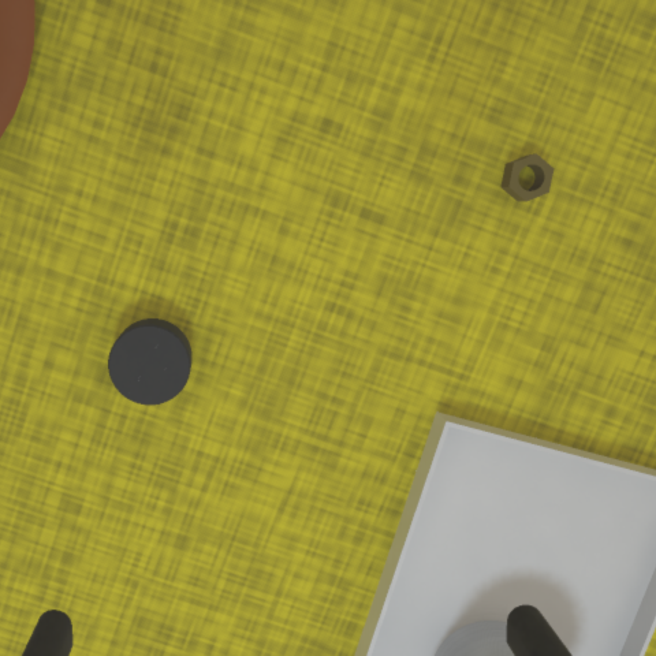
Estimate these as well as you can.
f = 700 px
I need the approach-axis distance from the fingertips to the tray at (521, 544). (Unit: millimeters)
195 millimeters
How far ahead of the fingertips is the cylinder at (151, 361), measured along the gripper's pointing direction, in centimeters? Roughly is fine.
17 centimeters
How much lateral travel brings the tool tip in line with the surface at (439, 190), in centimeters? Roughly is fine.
right 9 centimeters
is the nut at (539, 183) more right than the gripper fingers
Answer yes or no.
yes
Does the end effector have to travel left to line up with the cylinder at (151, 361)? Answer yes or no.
yes
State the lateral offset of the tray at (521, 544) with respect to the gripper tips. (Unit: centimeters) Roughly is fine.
right 14 centimeters
